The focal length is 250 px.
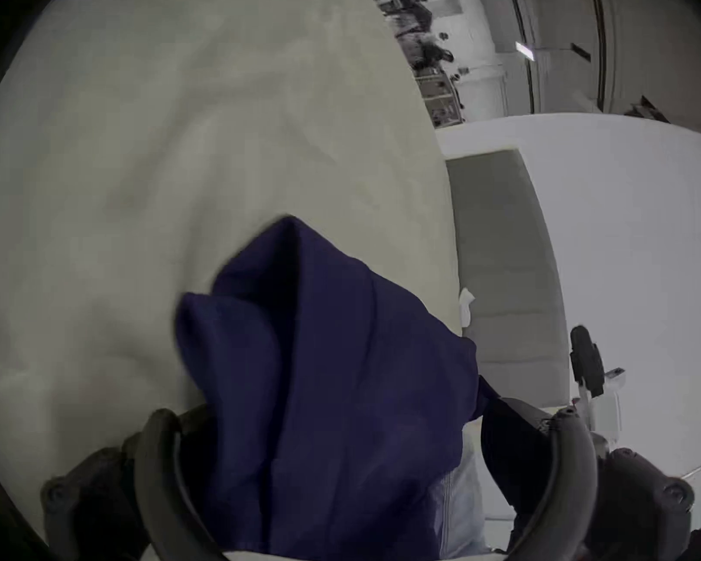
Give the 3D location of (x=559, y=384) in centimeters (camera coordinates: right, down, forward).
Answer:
(65.3, 32.4, 53.8)

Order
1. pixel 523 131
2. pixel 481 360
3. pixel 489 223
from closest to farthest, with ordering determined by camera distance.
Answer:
pixel 481 360, pixel 489 223, pixel 523 131

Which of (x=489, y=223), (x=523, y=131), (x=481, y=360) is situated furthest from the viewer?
(x=523, y=131)

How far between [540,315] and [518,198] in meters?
0.484

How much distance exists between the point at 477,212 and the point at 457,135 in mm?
748

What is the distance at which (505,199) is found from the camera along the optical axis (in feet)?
2.745

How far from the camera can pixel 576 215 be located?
73.4 cm

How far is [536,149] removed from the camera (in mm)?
955

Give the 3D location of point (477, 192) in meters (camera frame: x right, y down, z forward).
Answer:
(0.532, -0.382, 0.914)

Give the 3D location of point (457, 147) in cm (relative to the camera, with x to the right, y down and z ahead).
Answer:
(61.1, -79.2, 122.4)

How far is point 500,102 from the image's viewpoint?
6964 mm

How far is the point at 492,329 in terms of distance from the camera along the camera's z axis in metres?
0.715

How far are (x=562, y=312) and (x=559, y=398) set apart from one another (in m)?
0.286

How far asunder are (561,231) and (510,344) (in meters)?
0.549

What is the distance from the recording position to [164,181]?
74 mm

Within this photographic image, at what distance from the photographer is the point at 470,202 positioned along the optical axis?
91.7cm

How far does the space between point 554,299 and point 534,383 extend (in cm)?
29.1

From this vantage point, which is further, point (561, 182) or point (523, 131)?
point (523, 131)

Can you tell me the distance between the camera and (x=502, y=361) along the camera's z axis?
2.163 ft

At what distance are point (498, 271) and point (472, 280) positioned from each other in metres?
0.103

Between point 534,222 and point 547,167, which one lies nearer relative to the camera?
point 534,222

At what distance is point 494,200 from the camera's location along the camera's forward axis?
2.826 ft
